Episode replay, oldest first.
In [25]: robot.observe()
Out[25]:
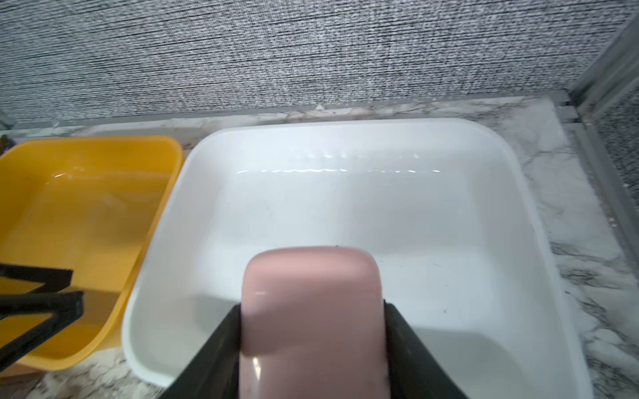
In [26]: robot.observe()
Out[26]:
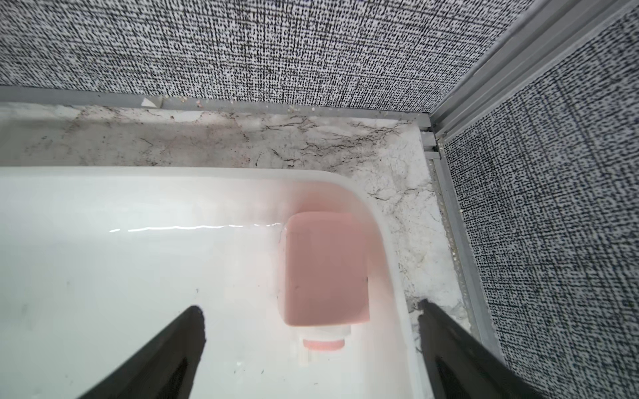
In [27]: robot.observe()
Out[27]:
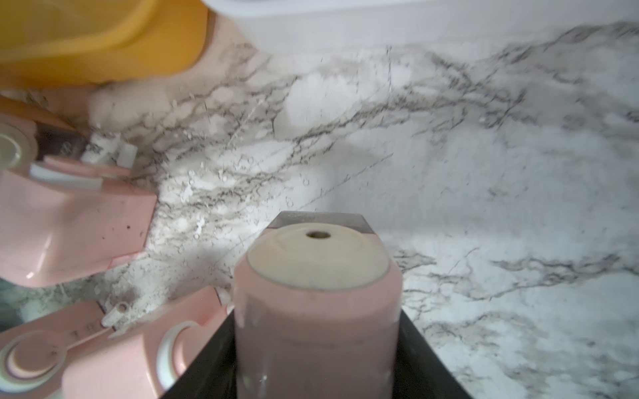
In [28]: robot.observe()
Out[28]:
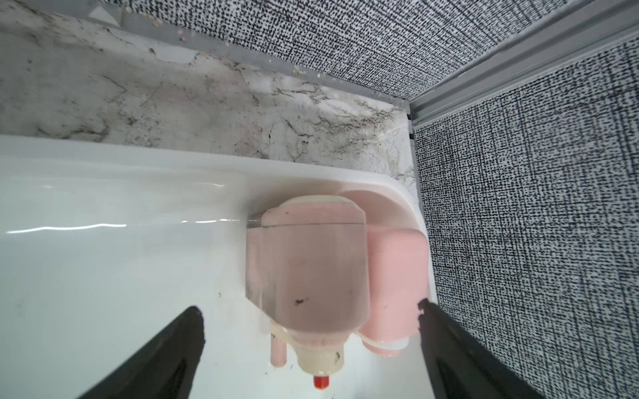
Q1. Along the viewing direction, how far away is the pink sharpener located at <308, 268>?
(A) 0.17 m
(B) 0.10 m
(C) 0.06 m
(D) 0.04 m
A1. (B) 0.10 m

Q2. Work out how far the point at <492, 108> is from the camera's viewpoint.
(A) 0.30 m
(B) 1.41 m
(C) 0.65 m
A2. (A) 0.30 m

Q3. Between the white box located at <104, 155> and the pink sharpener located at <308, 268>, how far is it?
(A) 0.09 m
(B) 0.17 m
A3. (A) 0.09 m

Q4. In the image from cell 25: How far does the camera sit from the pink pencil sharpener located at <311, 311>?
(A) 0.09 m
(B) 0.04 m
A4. (A) 0.09 m

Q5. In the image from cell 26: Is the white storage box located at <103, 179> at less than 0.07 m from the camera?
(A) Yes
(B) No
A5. (B) No

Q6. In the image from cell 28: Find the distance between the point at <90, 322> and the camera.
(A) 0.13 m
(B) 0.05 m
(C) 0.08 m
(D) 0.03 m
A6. (A) 0.13 m

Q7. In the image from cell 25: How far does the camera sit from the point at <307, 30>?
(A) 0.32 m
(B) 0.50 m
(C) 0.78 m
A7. (A) 0.32 m

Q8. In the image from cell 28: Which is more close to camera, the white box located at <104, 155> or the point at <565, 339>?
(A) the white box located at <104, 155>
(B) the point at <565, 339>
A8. (A) the white box located at <104, 155>

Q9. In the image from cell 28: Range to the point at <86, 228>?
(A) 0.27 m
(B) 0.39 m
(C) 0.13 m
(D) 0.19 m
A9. (C) 0.13 m

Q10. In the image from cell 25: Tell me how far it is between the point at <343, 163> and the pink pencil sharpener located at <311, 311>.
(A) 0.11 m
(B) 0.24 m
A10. (B) 0.24 m

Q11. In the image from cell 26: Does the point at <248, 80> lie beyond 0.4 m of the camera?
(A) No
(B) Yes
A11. (A) No

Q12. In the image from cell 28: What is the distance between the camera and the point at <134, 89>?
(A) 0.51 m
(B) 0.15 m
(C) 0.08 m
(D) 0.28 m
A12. (B) 0.15 m

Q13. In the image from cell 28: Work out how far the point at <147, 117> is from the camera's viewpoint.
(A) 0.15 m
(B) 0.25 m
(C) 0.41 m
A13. (A) 0.15 m

